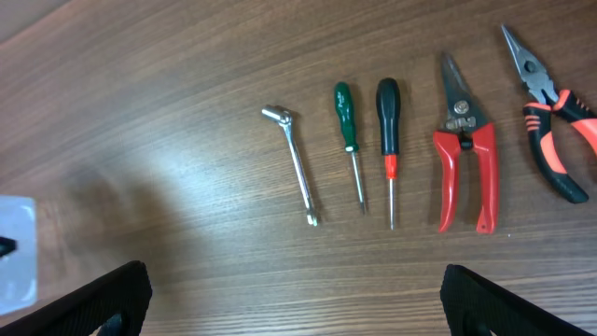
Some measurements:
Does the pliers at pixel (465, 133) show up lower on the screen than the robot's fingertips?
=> Nope.
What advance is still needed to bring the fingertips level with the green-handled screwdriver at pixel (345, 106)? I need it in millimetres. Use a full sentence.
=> Only counting the approach direction, the green-handled screwdriver at pixel (345, 106) is forward of the fingertip plane by 234 mm.
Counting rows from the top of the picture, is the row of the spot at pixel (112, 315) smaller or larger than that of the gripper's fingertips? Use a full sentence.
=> The row number is larger for the spot at pixel (112, 315).
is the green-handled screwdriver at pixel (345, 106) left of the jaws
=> Nope
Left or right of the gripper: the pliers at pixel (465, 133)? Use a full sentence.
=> Relative to the end effector, the pliers at pixel (465, 133) falls on the right.
